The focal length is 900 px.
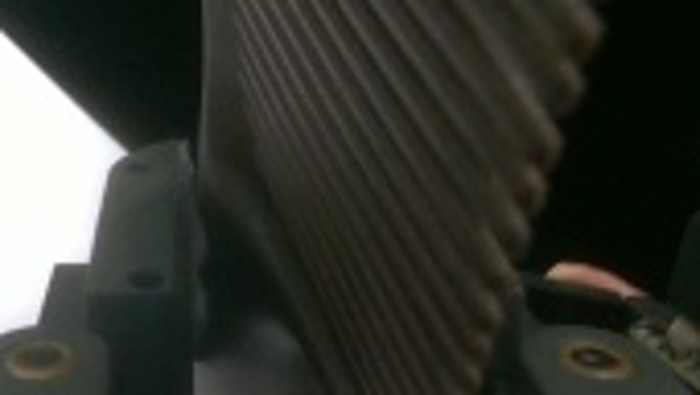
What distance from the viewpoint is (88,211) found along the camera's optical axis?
421 mm

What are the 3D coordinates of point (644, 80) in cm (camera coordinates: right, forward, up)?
(28.6, 95.7, 11.8)

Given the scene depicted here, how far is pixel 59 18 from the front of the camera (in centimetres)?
116.9

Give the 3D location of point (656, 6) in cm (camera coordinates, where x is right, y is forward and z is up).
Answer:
(29.5, 94.5, 19.0)

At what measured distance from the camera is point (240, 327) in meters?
0.092

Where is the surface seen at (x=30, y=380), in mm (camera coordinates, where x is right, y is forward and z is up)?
(-25, 67, -14)

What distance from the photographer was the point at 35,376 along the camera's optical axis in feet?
0.220

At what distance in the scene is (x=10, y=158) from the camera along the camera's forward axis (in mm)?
409

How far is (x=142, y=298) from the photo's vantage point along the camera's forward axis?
7.7 centimetres

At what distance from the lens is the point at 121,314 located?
0.077 meters

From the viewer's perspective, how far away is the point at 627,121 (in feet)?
3.162

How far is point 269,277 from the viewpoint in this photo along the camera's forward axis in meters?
0.090
